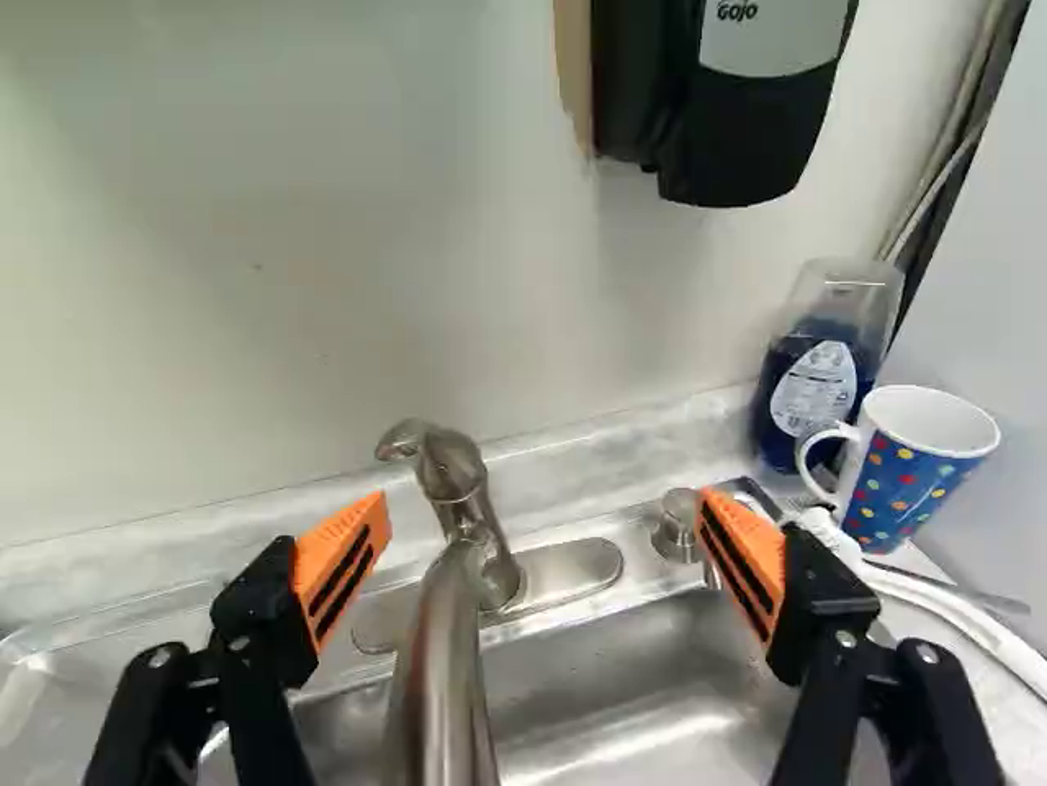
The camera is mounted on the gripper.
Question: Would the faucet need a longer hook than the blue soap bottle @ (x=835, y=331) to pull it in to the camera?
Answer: no

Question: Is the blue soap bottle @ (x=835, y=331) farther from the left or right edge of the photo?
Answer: left

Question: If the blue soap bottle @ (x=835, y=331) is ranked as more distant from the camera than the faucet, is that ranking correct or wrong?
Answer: correct

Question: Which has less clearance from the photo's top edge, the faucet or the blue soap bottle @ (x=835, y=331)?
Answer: the blue soap bottle

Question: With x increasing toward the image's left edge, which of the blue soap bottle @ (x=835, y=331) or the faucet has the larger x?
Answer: the faucet

